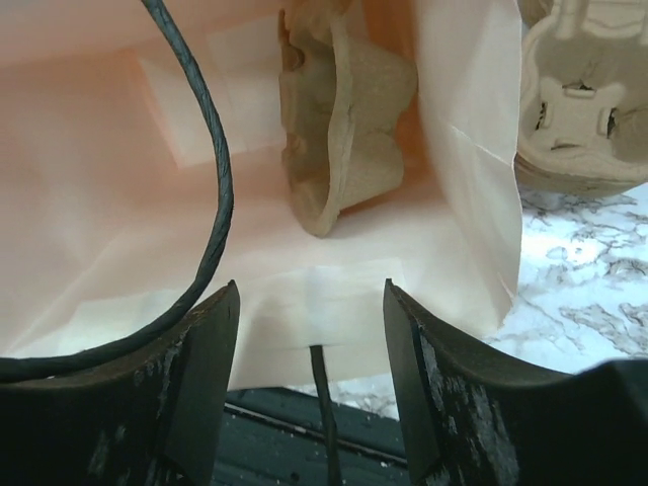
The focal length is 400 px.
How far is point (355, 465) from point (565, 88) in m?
0.333

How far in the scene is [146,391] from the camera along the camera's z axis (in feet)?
0.241

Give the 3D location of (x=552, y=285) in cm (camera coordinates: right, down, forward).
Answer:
(17.7, 3.1, 30.9)

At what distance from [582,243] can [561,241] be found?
0.050ft

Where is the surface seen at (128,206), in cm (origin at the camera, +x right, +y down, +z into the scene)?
(-12.6, -2.5, 25.0)

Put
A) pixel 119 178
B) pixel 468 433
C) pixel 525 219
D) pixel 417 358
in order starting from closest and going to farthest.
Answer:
1. pixel 468 433
2. pixel 417 358
3. pixel 119 178
4. pixel 525 219

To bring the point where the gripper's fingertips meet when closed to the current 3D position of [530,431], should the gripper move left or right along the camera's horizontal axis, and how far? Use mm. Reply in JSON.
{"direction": "right", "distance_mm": 32}

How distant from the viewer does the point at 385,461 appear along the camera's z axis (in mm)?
326

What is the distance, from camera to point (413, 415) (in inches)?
4.12

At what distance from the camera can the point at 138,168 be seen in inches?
10.34

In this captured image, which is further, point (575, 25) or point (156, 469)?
point (575, 25)

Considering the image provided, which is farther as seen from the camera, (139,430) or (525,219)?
(525,219)

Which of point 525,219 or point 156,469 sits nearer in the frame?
point 156,469

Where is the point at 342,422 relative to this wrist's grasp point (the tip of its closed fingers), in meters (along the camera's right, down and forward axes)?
(0.020, 0.132, 0.188)

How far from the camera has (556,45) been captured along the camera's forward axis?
256 mm

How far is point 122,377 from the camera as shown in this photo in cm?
6.9

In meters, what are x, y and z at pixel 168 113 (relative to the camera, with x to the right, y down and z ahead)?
(-0.113, -0.094, 0.282)

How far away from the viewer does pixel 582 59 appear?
0.259 meters

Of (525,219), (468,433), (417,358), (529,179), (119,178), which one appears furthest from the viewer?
(525,219)

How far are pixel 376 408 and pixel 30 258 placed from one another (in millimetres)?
266

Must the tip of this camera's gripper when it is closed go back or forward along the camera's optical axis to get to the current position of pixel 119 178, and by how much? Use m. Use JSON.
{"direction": "forward", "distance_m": 0.098}

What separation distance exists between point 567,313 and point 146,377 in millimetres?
320

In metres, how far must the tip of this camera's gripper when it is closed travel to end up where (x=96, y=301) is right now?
0.123

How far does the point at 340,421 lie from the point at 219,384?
246 millimetres

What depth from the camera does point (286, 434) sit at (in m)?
0.348

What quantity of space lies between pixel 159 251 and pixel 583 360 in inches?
12.28

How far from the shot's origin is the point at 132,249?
231 millimetres
